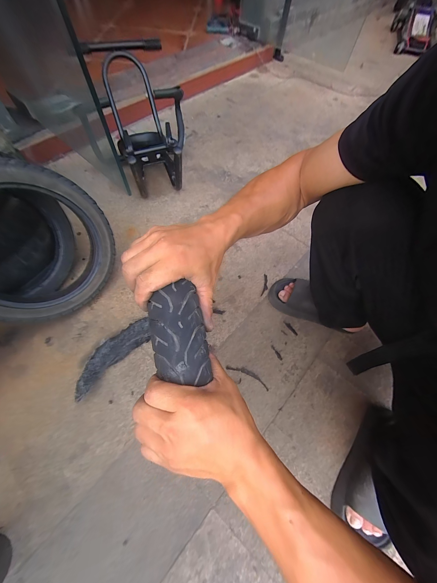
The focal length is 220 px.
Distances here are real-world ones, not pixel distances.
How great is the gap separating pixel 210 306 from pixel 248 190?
180 mm

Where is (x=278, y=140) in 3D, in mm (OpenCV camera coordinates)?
(281, -705, 1021)

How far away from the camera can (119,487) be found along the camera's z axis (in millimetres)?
441

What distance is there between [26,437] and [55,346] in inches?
7.59

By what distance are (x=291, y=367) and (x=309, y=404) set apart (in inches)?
3.53

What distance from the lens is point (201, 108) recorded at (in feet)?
3.47

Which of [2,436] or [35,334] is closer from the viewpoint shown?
[2,436]

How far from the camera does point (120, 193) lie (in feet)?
2.61

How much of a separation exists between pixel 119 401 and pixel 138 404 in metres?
0.37

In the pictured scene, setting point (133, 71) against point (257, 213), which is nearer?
point (257, 213)

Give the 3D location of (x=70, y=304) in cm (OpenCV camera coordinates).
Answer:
(-37.7, 3.3, 55.8)

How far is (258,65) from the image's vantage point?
1319 millimetres

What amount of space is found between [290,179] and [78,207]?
461 mm

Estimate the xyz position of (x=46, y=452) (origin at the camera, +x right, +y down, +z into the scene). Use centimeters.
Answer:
(-36.2, 33.8, 46.1)

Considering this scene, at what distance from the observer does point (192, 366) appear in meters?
0.22

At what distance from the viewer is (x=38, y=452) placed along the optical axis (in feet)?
1.51

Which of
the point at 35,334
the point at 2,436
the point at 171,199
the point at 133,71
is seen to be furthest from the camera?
the point at 133,71

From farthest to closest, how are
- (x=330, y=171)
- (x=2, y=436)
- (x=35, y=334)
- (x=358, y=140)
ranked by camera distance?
(x=35, y=334), (x=2, y=436), (x=330, y=171), (x=358, y=140)

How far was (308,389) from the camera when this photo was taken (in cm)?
53.6

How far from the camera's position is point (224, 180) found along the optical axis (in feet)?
2.82

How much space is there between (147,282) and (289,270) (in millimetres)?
557

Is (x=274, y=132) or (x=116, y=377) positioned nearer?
(x=116, y=377)

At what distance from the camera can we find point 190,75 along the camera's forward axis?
106.2cm
